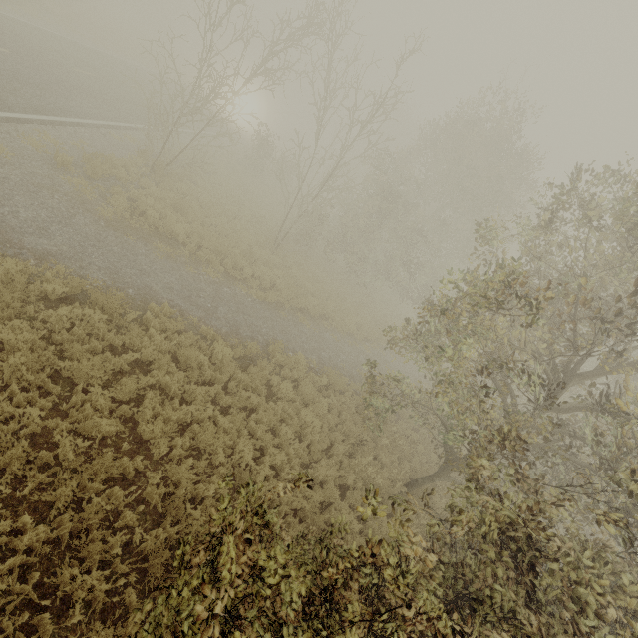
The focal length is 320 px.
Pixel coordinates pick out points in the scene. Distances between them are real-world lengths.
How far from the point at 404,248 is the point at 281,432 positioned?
15814 millimetres

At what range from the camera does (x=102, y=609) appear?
473 centimetres

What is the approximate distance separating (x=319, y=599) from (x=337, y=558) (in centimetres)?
47

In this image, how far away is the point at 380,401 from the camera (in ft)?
31.7

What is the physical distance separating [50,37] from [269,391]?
22.4 m

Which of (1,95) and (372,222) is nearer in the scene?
(1,95)

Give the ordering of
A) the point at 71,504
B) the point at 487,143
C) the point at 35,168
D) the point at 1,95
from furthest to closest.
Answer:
1. the point at 487,143
2. the point at 1,95
3. the point at 35,168
4. the point at 71,504

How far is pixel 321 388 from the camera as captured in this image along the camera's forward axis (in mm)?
12375

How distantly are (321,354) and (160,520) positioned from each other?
9.02 meters

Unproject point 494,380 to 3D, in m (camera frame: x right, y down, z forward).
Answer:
(5.40, 1.88, 9.79)

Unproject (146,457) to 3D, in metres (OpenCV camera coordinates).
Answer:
(-3.54, 2.83, 6.54)

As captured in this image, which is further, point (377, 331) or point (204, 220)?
point (377, 331)

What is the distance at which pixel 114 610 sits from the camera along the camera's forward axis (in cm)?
480

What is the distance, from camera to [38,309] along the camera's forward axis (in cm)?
712

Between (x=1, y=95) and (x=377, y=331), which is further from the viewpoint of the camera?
(x=377, y=331)

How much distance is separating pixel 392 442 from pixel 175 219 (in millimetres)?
12097

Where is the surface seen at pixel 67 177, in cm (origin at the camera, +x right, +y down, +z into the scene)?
(-818, -458, 1037)

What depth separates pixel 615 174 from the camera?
7539 mm

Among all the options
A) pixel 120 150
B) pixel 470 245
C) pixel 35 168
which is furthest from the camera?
pixel 470 245

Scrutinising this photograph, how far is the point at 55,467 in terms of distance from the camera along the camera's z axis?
5254mm

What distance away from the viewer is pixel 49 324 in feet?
22.2

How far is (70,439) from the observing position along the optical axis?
5.40 meters
